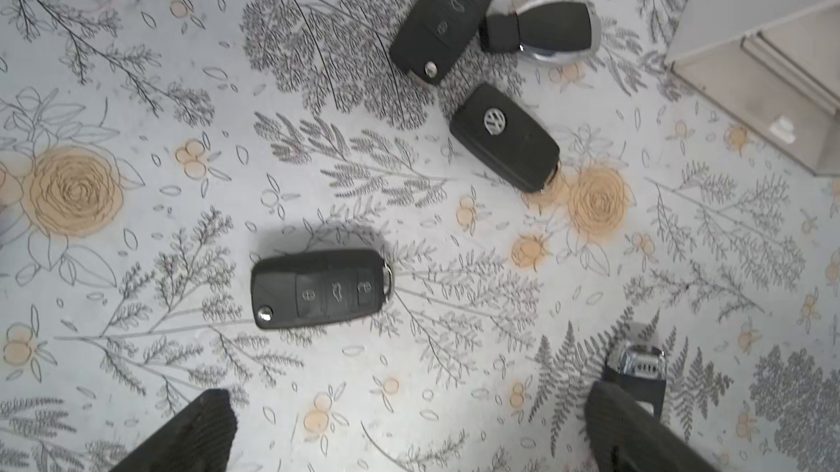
From the fingertips, the distance to the key @ (x=322, y=289) comes to 0.092 metres.
